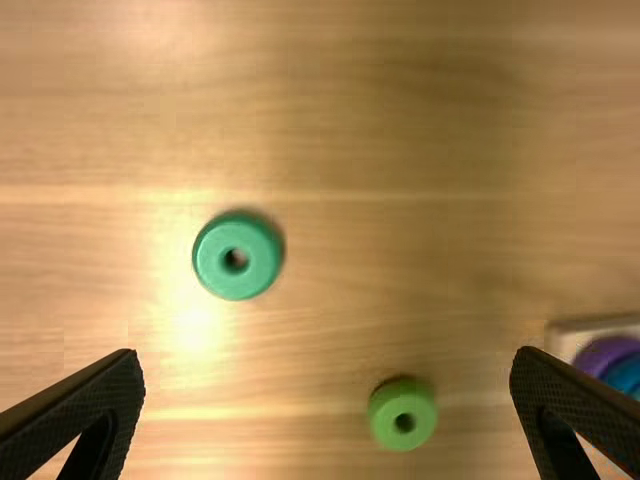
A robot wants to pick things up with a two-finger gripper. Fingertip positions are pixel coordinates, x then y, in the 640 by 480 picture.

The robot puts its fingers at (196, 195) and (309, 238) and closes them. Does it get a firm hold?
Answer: No

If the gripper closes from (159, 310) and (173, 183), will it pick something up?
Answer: No

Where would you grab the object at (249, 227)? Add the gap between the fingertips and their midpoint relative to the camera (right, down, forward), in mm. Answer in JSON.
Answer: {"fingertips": [[181, 233], [291, 278]], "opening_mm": 80, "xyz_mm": [-58, 12, 265]}

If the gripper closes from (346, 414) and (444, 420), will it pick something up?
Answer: Yes

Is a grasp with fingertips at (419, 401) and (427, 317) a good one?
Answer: No

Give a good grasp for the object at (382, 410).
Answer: [[356, 427], [442, 387]]

